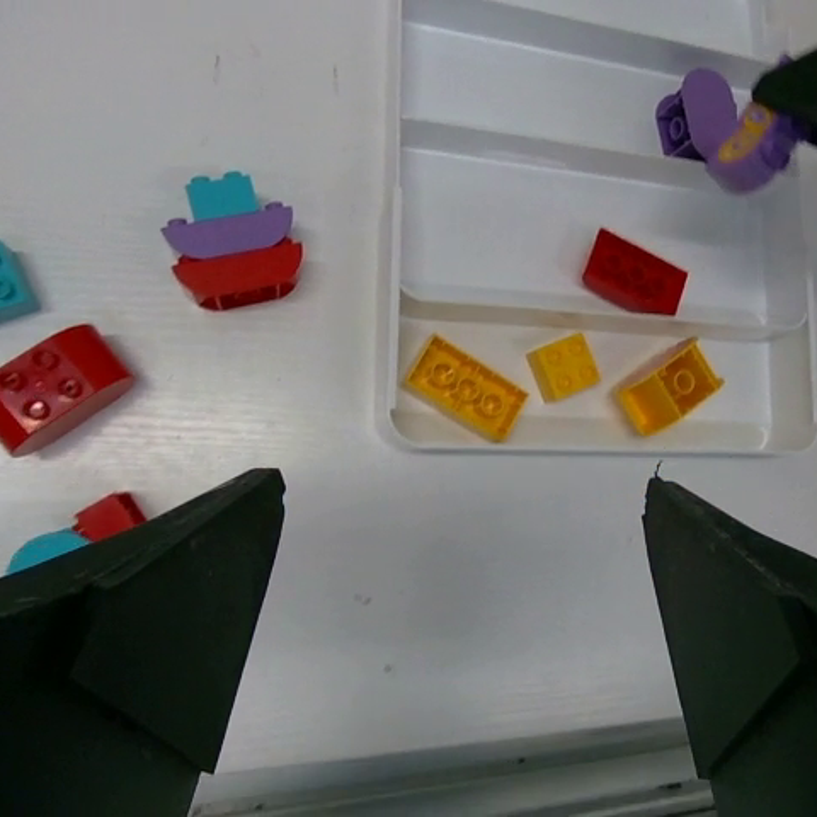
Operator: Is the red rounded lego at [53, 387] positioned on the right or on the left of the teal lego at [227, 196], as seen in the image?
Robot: Left.
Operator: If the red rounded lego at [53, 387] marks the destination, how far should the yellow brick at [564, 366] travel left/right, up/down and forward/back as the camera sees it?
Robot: Left: 0.237 m / down: 0.015 m / back: 0.093 m.
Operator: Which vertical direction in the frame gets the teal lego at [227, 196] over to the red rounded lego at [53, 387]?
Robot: Down.
